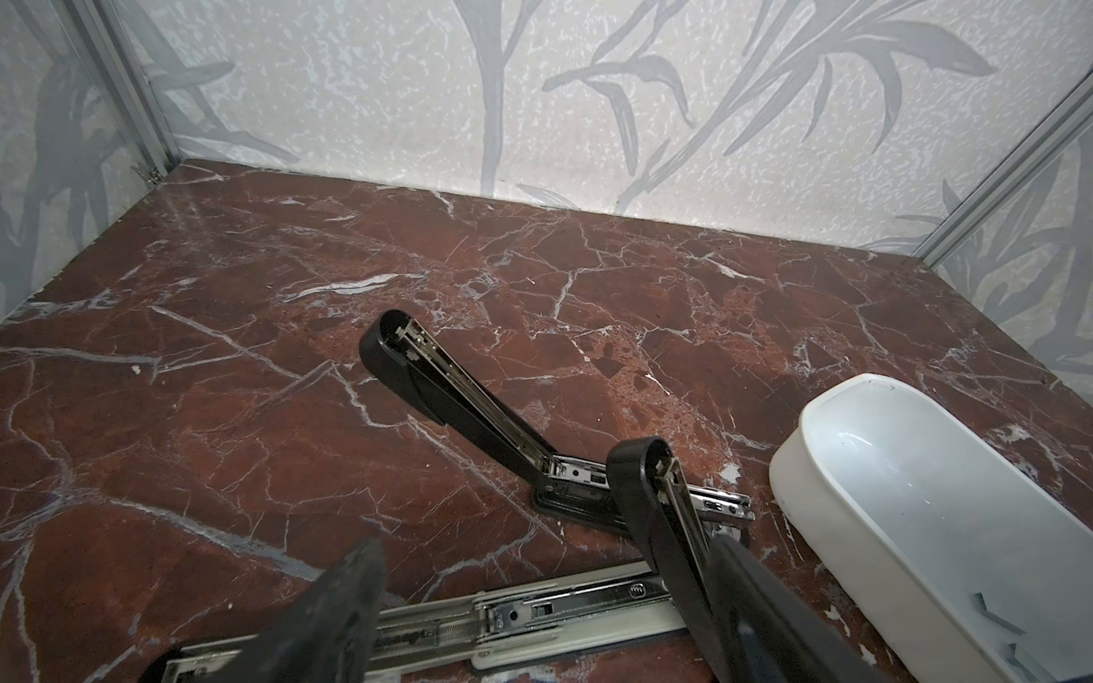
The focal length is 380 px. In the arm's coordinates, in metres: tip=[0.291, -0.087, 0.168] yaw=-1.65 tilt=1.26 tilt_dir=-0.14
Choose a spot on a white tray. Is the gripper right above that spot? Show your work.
White tray: at (954, 551)
Going straight down, the gripper lands at: (483, 658)
Offset right in the picture: about 0.369 m
Offset up in the picture: about 0.073 m
Picture right, in the arm's axes = (cos(yaw), sin(yaw)) = (cos(-1.65), sin(-1.65)) = (-0.079, -0.997)
Picture up, in the arm's axes = (-sin(yaw), cos(yaw)) = (0.997, -0.079)
Move = offset right * picture right + offset up * picture up = 0.369 * (-0.079, -0.997) + 0.073 * (0.997, -0.079) = (0.044, -0.374) m
Goal = tip + move = (0.291, -0.087) + (0.044, -0.374) = (0.335, -0.461) m
Length of the move = sqrt(0.044^2 + (-0.374)^2) = 0.377 m
Lined up (within 0.02 m)? 0.377 >= 0.02, so no
